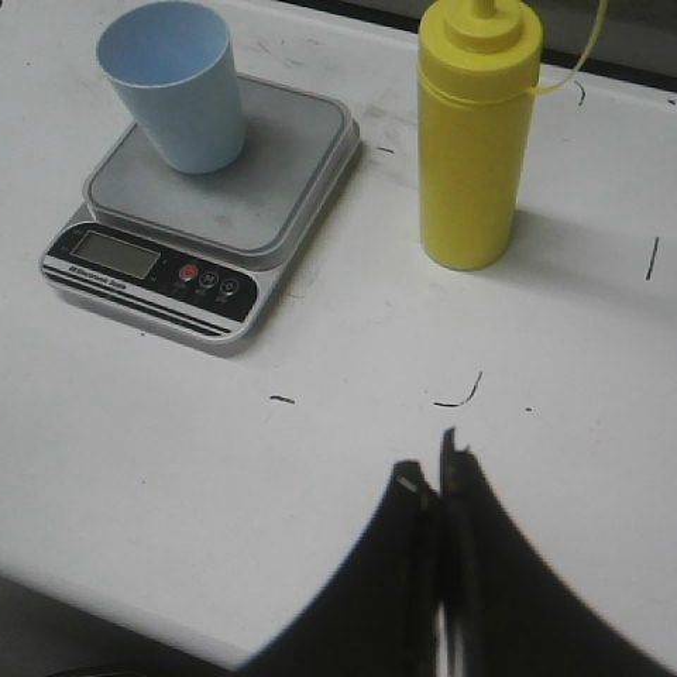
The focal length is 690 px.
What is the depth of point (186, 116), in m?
0.405
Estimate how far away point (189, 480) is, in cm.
39.2
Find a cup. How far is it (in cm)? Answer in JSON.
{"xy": [164, 55], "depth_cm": 43.0}
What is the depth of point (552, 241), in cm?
48.0
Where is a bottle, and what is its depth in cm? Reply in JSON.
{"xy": [480, 45], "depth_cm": 32.6}
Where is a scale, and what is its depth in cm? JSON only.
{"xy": [169, 253], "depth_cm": 44.5}
